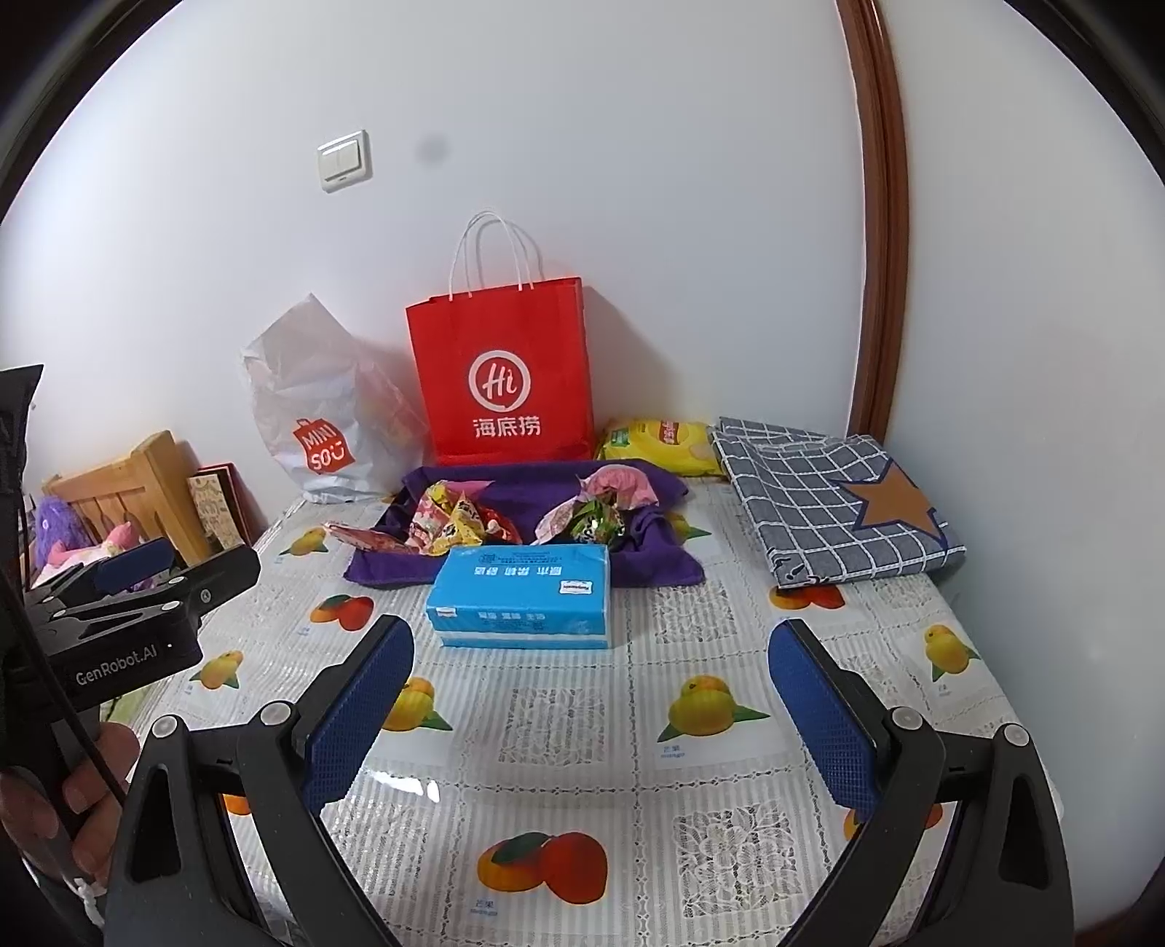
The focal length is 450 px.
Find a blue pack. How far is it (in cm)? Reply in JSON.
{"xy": [495, 596], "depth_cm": 36.3}
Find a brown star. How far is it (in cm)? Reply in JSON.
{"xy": [892, 497], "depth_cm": 49.4}
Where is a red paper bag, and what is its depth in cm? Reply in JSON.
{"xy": [503, 369], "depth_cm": 55.7}
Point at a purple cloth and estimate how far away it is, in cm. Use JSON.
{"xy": [523, 491], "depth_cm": 60.9}
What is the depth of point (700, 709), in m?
0.314
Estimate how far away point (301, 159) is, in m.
0.448
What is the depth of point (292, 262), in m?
0.548
